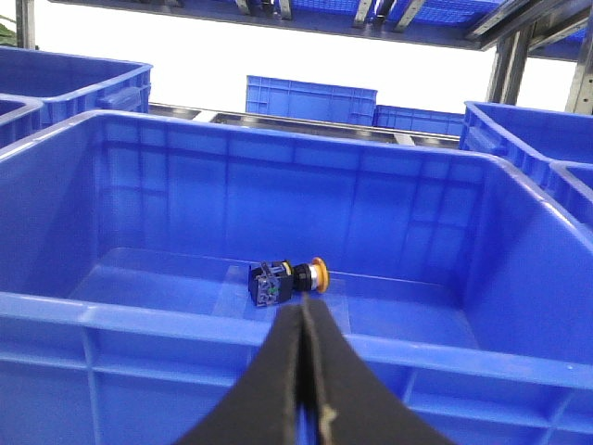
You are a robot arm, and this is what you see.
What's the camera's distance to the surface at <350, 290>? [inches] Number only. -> 19.8
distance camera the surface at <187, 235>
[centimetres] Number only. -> 52.3
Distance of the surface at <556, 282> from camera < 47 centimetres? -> yes
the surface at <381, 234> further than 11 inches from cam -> yes
